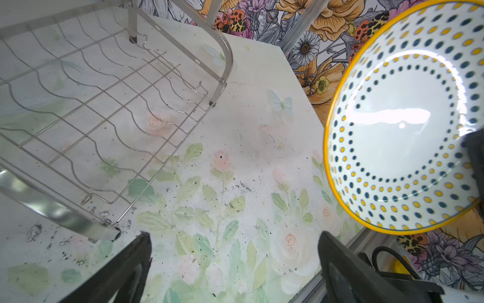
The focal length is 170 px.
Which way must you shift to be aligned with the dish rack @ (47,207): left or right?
Left, I think.
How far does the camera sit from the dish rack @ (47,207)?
Roughly 12 centimetres from the viewpoint.
